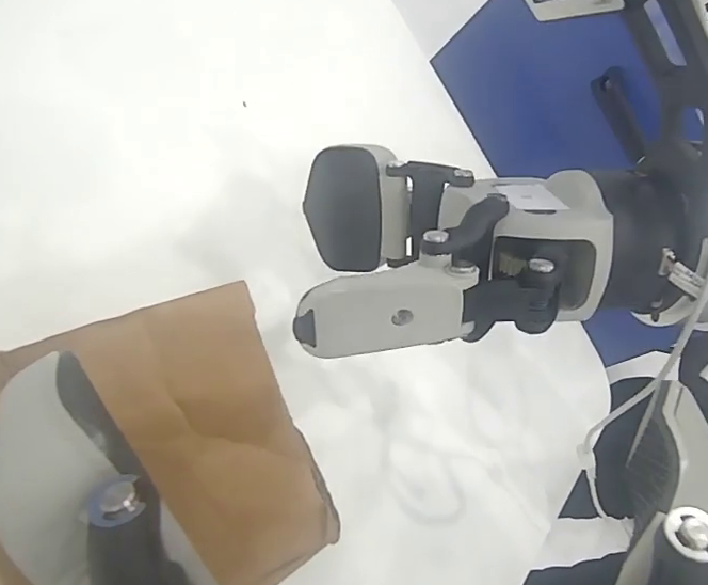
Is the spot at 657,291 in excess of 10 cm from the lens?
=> Yes.
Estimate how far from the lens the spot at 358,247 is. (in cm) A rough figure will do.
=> Approx. 25 cm.
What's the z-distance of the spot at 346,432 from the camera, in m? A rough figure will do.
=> Approx. 0.26 m.
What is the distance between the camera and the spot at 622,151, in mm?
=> Approx. 464 mm.
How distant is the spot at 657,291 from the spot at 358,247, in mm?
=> Approx. 133 mm.
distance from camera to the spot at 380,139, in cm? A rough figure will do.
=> Approx. 39 cm.
